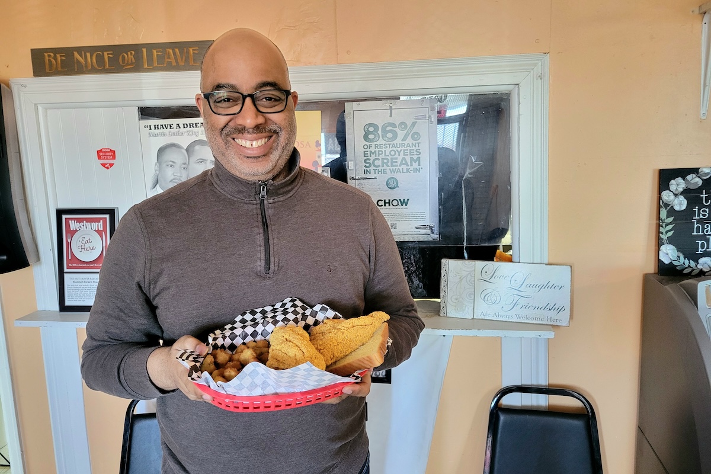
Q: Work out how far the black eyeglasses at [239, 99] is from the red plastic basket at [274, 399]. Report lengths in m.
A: 0.49 m
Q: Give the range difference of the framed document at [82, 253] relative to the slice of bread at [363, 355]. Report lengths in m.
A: 0.68 m
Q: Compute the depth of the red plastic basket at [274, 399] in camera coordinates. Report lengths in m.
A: 0.74 m
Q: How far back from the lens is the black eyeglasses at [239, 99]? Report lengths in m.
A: 0.92 m
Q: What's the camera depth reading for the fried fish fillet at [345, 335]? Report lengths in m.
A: 0.81 m
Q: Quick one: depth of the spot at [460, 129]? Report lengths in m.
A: 1.35 m
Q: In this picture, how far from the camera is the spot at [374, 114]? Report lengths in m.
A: 1.36 m
